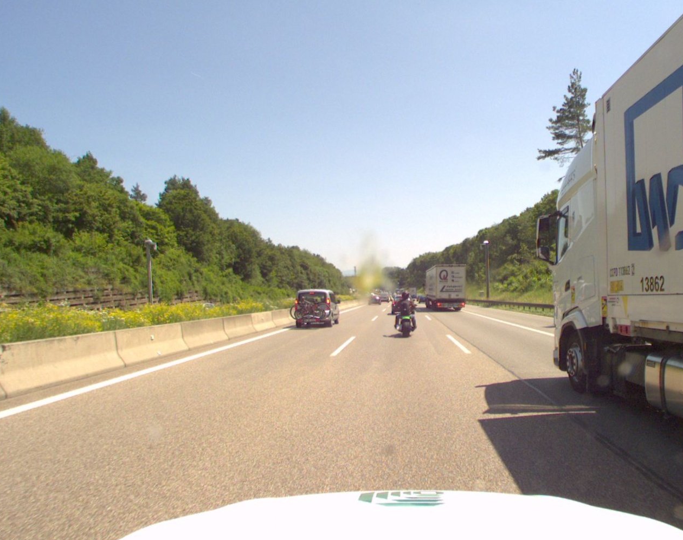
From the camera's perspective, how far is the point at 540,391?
765 cm

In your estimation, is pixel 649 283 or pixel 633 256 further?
pixel 633 256

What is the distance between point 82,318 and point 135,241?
66.9 metres

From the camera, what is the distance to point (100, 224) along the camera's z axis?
6409 cm

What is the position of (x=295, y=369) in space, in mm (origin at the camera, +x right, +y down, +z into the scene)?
(-902, 2087, 11133)

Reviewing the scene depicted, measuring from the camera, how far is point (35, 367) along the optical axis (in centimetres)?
961

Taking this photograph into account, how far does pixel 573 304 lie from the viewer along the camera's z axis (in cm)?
757

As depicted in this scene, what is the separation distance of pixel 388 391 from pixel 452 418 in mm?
1999

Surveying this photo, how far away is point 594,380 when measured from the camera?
682 cm

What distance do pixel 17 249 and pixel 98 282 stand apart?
9230 millimetres

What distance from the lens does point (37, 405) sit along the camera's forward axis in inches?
320

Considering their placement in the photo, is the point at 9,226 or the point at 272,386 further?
the point at 9,226

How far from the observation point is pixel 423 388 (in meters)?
8.36

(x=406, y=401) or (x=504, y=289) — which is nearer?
(x=406, y=401)

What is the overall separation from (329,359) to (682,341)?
29.5ft

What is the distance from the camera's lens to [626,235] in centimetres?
564

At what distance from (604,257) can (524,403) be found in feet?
7.20

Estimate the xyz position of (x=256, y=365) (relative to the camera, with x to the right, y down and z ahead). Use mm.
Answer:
(-1869, 2153, 12100)

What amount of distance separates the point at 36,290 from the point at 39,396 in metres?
40.9

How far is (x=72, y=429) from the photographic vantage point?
260 inches

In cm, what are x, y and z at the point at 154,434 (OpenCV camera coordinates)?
(-208, 185, 614)

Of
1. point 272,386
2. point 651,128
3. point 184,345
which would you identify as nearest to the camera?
point 651,128

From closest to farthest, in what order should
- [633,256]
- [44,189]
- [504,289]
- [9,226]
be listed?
[633,256]
[9,226]
[44,189]
[504,289]
